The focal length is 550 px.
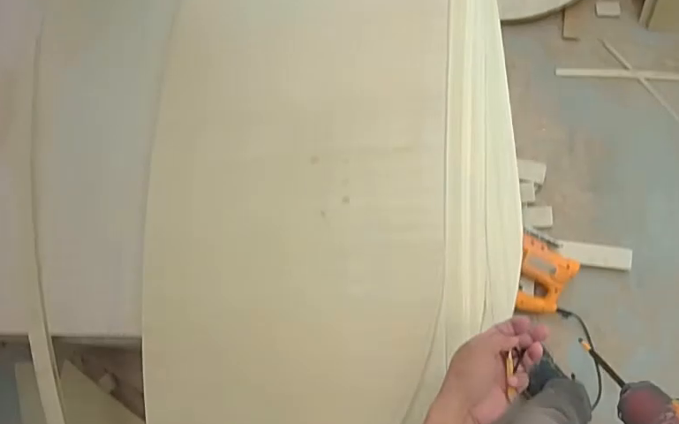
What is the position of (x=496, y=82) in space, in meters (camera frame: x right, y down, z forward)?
(0.247, -0.219, 0.858)

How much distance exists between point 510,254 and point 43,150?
106.0 cm

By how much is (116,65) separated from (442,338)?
0.88 m

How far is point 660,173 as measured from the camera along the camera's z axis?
1.24 metres

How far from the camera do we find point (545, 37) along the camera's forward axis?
4.561 feet

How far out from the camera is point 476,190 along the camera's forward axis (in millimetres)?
812

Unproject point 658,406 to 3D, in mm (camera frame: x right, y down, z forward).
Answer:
(262, 159, 374)

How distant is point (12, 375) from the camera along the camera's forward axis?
173.0cm

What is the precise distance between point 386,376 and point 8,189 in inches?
43.46

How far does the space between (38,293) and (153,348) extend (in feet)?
1.35

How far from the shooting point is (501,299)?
2.581ft

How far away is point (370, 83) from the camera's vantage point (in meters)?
0.89

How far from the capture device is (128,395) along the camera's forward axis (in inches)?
59.22

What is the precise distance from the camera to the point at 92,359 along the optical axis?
5.216ft

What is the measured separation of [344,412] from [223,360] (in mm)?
220

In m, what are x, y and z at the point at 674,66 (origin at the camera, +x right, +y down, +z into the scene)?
(0.898, -0.454, 1.283)

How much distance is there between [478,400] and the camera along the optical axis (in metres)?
0.53
